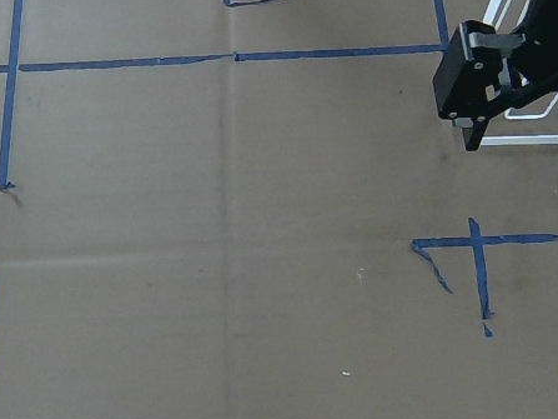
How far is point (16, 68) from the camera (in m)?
0.993
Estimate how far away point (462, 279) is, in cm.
86.0
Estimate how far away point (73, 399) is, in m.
0.831
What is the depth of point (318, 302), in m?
0.858
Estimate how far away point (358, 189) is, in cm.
90.6
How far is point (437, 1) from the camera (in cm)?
99.7
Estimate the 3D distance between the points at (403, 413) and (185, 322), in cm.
22.4
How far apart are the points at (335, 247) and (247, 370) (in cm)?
15.5
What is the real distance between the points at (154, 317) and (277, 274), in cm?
13.0
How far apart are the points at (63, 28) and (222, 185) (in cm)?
28.6
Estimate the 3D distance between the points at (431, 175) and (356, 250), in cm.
11.9
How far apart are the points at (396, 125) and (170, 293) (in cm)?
30.7
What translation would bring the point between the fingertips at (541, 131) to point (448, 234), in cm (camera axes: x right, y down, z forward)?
2.4, 5.6, 31.1
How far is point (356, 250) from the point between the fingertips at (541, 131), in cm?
32.3
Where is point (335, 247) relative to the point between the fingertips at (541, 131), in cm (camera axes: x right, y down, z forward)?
-9.0, 6.8, 30.9
